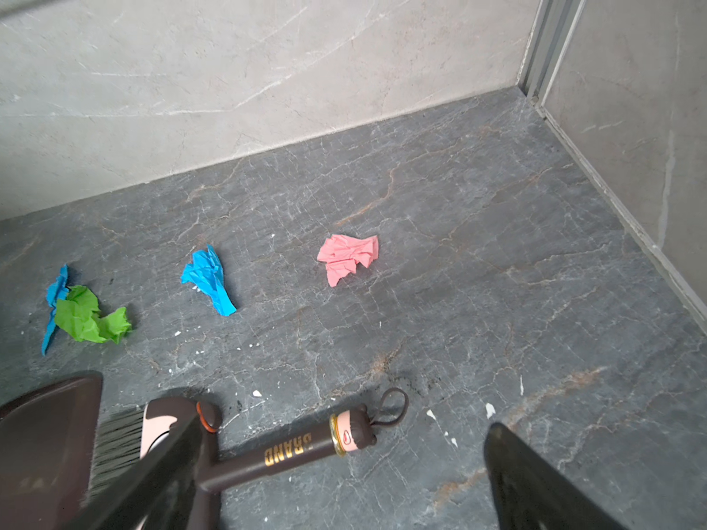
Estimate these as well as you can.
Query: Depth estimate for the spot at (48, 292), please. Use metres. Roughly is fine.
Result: About 0.39 m.
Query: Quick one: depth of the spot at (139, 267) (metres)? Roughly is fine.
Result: About 0.38 m.
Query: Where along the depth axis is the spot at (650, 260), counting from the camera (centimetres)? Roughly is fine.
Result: About 29 cm.
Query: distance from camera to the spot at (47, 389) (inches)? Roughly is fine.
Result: About 12 in.
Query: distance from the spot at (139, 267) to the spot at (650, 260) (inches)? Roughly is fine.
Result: About 22 in.
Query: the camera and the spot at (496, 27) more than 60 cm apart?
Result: No.
